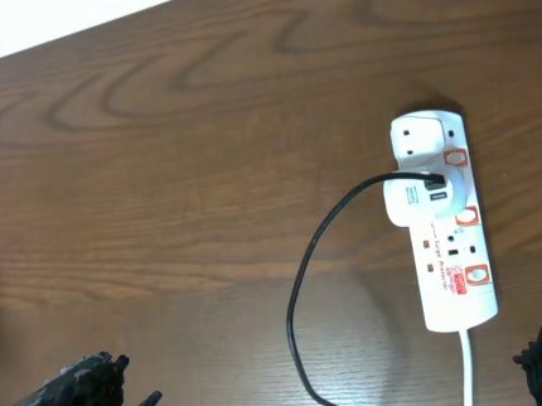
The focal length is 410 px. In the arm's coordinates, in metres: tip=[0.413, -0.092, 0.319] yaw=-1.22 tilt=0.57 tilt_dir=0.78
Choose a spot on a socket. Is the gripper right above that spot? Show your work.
Socket: at (453, 252)
Where the gripper would land: (396, 288)
Offset right in the picture: about 0.053 m
Offset up in the picture: about 0.035 m
Picture right, in the arm's axes = (cos(yaw), sin(yaw)) = (cos(-1.22), sin(-1.22)) = (0.344, -0.939)
Picture up, in the arm's axes = (-sin(yaw), cos(yaw)) = (0.939, 0.344)
Move = offset right * picture right + offset up * picture up = 0.053 * (0.344, -0.939) + 0.035 * (0.939, 0.344) = (0.051, -0.038) m
New position = tip + move = (0.413, -0.092) + (0.051, -0.038) = (0.464, -0.130) m
Length of the move = sqrt(0.051^2 + (-0.038)^2) = 0.064 m
Lined up (within 0.02 m)? 0.064 >= 0.02, so no
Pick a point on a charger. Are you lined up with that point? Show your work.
Charger: at (403, 199)
Where the gripper would land: (396, 288)
Offset right in the picture: about 0.012 m
Offset up in the picture: about 0.081 m
Picture right, in the arm's axes = (cos(yaw), sin(yaw)) = (cos(-1.22), sin(-1.22)) = (0.344, -0.939)
Picture up, in the arm's axes = (-sin(yaw), cos(yaw)) = (0.939, 0.344)
Move = offset right * picture right + offset up * picture up = 0.012 * (0.344, -0.939) + 0.081 * (0.939, 0.344) = (0.080, 0.017) m
New position = tip + move = (0.413, -0.092) + (0.080, 0.017) = (0.493, -0.075) m
Length of the move = sqrt(0.080^2 + 0.017^2) = 0.082 m
Lined up (within 0.02 m)? 0.082 >= 0.02, so no
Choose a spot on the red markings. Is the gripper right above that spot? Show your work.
Red markings: at (479, 272)
Where the gripper would land: (396, 288)
Offset right in the picture: about 0.076 m
Offset up in the picture: about 0.017 m
Picture right, in the arm's axes = (cos(yaw), sin(yaw)) = (cos(-1.22), sin(-1.22)) = (0.344, -0.939)
Picture up, in the arm's axes = (-sin(yaw), cos(yaw)) = (0.939, 0.344)
Move = offset right * picture right + offset up * picture up = 0.076 * (0.344, -0.939) + 0.017 * (0.939, 0.344) = (0.042, -0.066) m
New position = tip + move = (0.413, -0.092) + (0.042, -0.066) = (0.455, -0.158) m
Length of the move = sqrt(0.042^2 + (-0.066)^2) = 0.078 m
Lined up (within 0.02 m)? 0.078 >= 0.02, so no
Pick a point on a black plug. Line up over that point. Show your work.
Black plug: at (439, 179)
Where the gripper would land: (396, 288)
Offset right in the picture: about 0.042 m
Offset up in the picture: about 0.097 m
Picture right, in the arm's axes = (cos(yaw), sin(yaw)) = (cos(-1.22), sin(-1.22)) = (0.344, -0.939)
Picture up, in the arm's axes = (-sin(yaw), cos(yaw)) = (0.939, 0.344)
Move = offset right * picture right + offset up * picture up = 0.042 * (0.344, -0.939) + 0.097 * (0.939, 0.344) = (0.106, -0.006) m
New position = tip + move = (0.413, -0.092) + (0.106, -0.006) = (0.519, -0.098) m
Length of the move = sqrt(0.106^2 + (-0.006)^2) = 0.106 m
Already lined up (within 0.02 m)? 0.106 >= 0.02, so no
